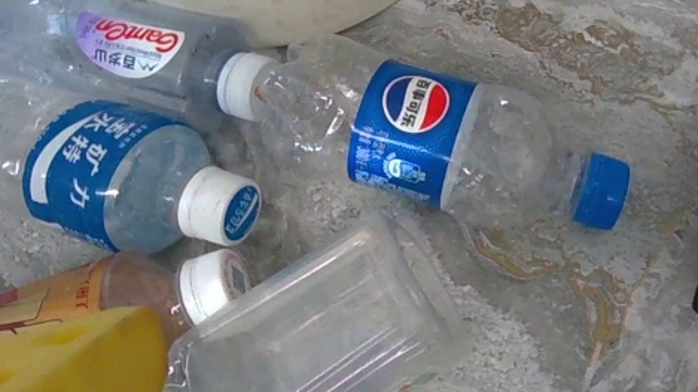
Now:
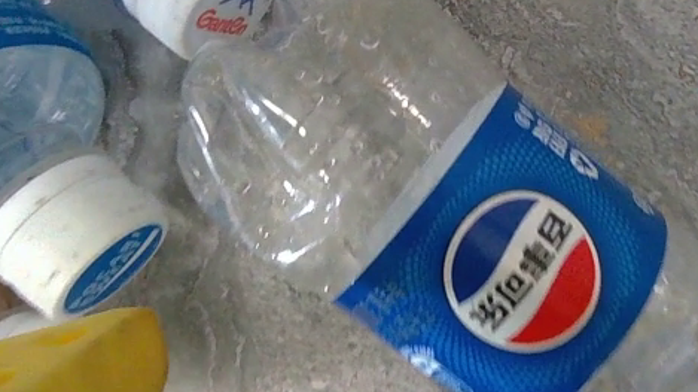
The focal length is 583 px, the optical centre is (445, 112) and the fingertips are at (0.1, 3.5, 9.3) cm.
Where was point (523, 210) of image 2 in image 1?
[407, 81]
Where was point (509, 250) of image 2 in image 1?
[407, 94]
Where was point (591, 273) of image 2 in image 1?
[443, 93]
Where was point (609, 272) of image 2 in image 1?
[451, 92]
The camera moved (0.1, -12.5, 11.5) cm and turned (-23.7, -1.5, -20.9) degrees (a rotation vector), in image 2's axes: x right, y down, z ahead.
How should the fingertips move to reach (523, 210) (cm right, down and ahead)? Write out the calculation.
In image 1: (407, 81)
Lens distortion: small
Without the rotation = (407, 81) rotated by (23.7, 1.5, 20.9) degrees = (481, -186)
Disparity in y = -186 - 210 = -396 px
Pixels from centre = -186 - 112 = -298 px
Depth = (focal length * move down - pixels from centre * move ahead) / disparity = (583 * (-12.5) - (-298) * 11.5) / (-396) = (-7287.5 - (-3427)) / (-396) = -3860.5 / (-396) = 9.7 cm
Right of the camera = (x - centre x) * depth / focal length = (523 - 445) * 9.7 / 583 = 1.3 cm
Down from the camera = (y - centre y) * depth / focal length = (210 - 112) * 9.7 / 583 = 1.6 cm
From the fingertips = (right, down, depth) - fingertips = (1.3, 1.6, 9.7) - (0.1, 3.5, 9.3) = (1.2, -1.9, 0.4) cm
If I closed now, would that point be between the fingertips? maybe
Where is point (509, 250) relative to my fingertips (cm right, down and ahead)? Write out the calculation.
In image 1: (407, 94)
Lens distortion: small
Without the rotation = (407, 94) rotated by (23.7, 1.5, 20.9) degrees = (476, -171)
Disparity in y = -171 - 250 = -421 px
Pixels from centre = -171 - 112 = -283 px
Depth = (focal length * move down - pixels from centre * move ahead) / disparity = (583 * (-12.5) - (-283) * 11.5) / (-421) = (-7287.5 - (-3254.5)) / (-421) = -4033 / (-421) = 9.6 cm
Right of the camera = (x - centre x) * depth / focal length = (509 - 445) * 9.6 / 583 = 1.1 cm
Down from the camera = (y - centre y) * depth / focal length = (250 - 112) * 9.6 / 583 = 2.3 cm
From the fingertips = (right, down, depth) - fingertips = (1.1, 2.3, 9.6) - (0.1, 3.5, 9.3) = (1.0, -1.2, 0.3) cm
If I closed now, would that point be between the fingertips? maybe
